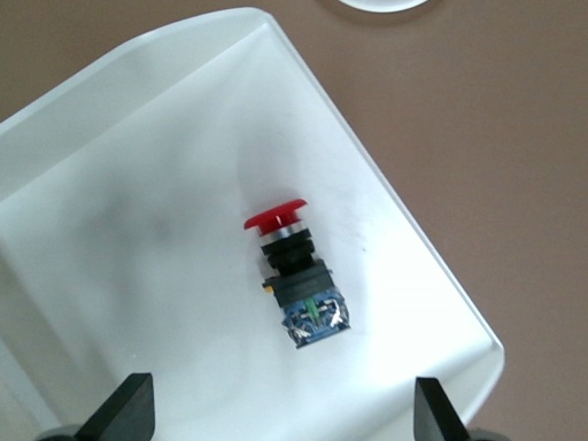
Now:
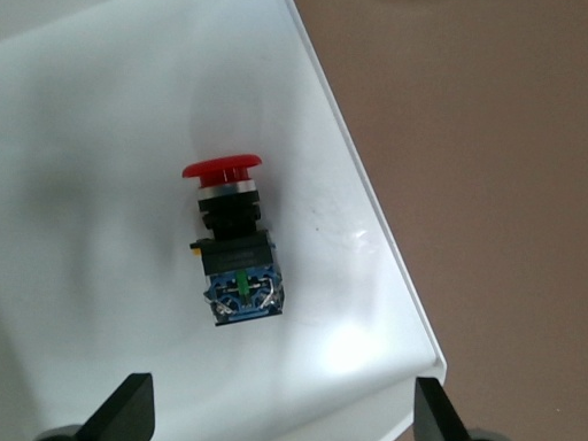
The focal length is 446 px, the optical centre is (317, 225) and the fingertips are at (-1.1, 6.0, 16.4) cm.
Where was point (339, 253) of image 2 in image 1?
[386, 266]
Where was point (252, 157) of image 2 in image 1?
[298, 201]
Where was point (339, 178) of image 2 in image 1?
[373, 202]
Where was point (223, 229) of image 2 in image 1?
[286, 266]
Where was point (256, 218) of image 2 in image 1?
[312, 251]
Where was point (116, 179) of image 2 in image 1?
[188, 239]
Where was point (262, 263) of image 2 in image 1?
[325, 288]
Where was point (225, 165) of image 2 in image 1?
[278, 213]
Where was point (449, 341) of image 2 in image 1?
[502, 326]
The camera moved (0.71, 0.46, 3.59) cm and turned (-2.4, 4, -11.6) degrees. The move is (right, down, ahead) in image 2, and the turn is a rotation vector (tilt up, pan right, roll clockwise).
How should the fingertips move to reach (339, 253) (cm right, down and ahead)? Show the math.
In image 1: (386, 266)
Lens distortion: small
Corrected for the turn = (386, 266) rotated by (2.4, -4, 11.6) degrees = (347, 257)
Disparity in x = 347 - 339 = 8 px, too small to triangulate
Depth by eye: about 23.6 cm
Right of the camera = (x - centre x) * depth / focal length = (339 - 317) * 23.6 / 446 = 1.2 cm
Down from the camera = (y - centre y) * depth / focal length = (253 - 225) * 23.6 / 446 = 1.5 cm
From the fingertips = (right, down, depth) - fingertips = (1.2, 1.5, 23.6) - (-1.1, 6.0, 16.4) = (2.3, -4.5, 7.2) cm
Between the fingers? no
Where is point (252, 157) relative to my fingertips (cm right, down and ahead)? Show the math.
In image 1: (298, 201)
Lens distortion: small
Corrected for the turn = (298, 201) rotated by (2.4, -4, 11.6) degrees = (274, 176)
Disparity in x = 274 - 252 = 22 px
Pixels from centre = 274 - 317 = -43 px
Depth = (focal length * move right - pixels from centre * move ahead) / disparity = (446 * 0.71 - (-43) * 3.59) / 22 = (316.66 - (-154.37)) / 22 = 471.03 / 22 = 21.4 cm
Right of the camera = (x - centre x) * depth / focal length = (252 - 317) * 21.4 / 446 = -3.1 cm
Down from the camera = (y - centre y) * depth / focal length = (157 - 225) * 21.4 / 446 = -3.3 cm
From the fingertips = (right, down, depth) - fingertips = (-3.1, -3.3, 21.4) - (-1.1, 6.0, 16.4) = (-2.0, -9.3, 5.0) cm
Between the fingers? no
